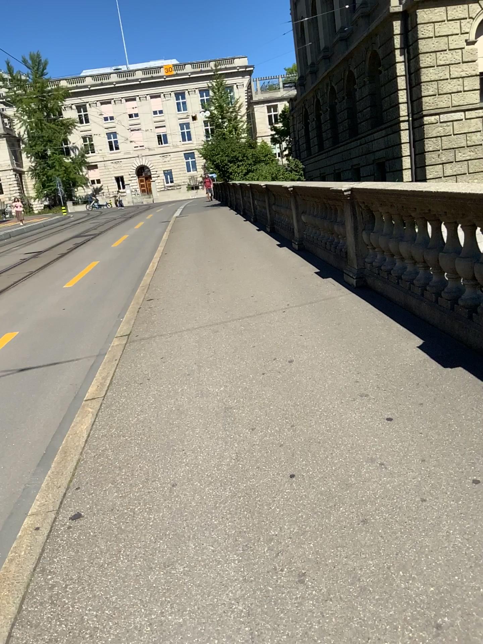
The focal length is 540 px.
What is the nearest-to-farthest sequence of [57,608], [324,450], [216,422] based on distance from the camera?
[57,608] < [324,450] < [216,422]

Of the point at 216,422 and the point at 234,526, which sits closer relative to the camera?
the point at 234,526

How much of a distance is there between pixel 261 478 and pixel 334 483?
1.16 feet

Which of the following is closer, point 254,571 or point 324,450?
point 254,571

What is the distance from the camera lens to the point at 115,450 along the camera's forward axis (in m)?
3.06

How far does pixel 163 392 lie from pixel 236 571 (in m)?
1.93

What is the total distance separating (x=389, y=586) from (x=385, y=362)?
2.02 metres

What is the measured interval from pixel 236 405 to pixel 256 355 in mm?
892

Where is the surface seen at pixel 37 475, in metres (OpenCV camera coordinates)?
(-1.21, 0.91, 3.16)

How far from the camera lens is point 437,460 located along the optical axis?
7.96 feet

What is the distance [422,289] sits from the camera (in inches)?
169

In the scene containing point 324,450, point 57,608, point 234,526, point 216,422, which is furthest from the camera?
point 216,422

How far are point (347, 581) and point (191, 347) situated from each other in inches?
118

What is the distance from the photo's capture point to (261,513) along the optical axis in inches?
89.8

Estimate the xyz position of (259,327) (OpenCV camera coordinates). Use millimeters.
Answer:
(152, 63, 4910)

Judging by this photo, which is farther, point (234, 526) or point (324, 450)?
point (324, 450)

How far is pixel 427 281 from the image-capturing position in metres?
4.23

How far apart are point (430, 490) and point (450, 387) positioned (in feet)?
3.40

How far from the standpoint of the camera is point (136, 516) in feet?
7.91

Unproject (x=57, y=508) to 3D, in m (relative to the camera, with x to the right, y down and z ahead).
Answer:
(-0.89, 0.91, 2.59)

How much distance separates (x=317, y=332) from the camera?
14.9ft

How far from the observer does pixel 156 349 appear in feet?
15.5

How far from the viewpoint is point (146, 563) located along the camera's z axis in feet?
6.86
